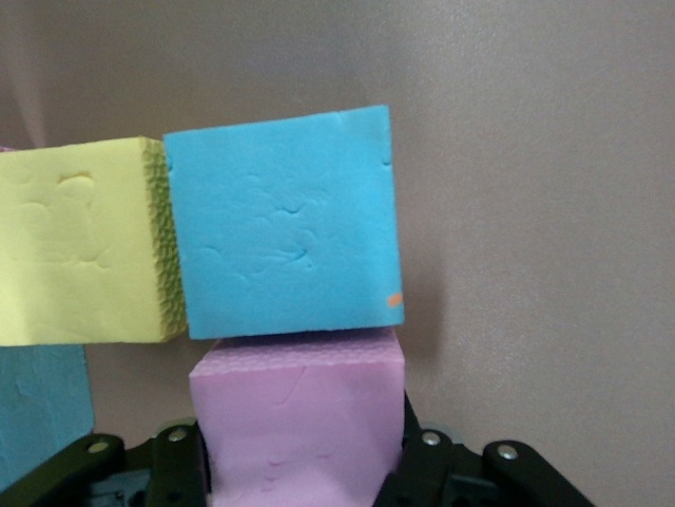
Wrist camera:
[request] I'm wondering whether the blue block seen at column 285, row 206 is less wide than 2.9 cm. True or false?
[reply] False
